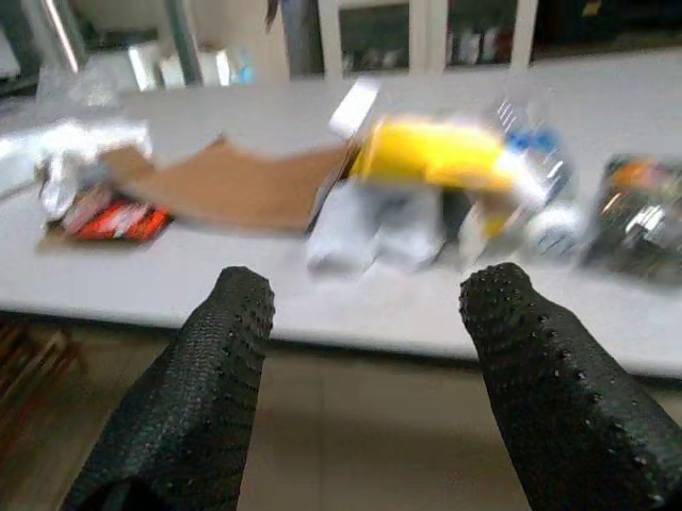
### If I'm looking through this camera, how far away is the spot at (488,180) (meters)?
0.221 m

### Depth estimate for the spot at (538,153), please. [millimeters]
250 mm

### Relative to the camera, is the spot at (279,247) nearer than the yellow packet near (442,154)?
nope

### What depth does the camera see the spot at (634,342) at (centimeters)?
18.3 cm

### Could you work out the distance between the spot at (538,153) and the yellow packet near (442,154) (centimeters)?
6.9 cm

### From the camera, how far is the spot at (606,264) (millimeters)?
216 mm

